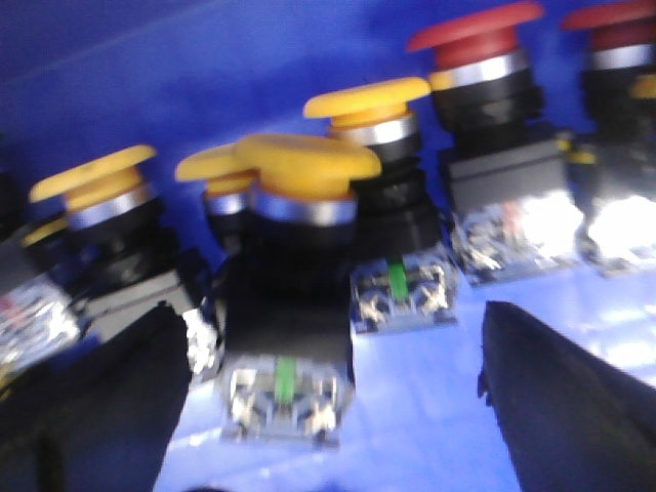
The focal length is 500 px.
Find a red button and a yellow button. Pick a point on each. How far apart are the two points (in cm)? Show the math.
Red button: at (479, 36), depth ≈ 13.6 cm
Yellow button: at (370, 105), depth ≈ 13.8 cm
Gap in the image plane ≈ 3.4 cm
Depth gap = 13.8 - 13.6 = 0.2 cm
Straight-line distance = √(gap in the image plane² + depth gap²) = √(3.4² + 0.2²) = 3.4 cm
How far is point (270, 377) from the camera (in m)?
0.128
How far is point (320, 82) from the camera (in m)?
0.169
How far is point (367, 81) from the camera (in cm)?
16.9
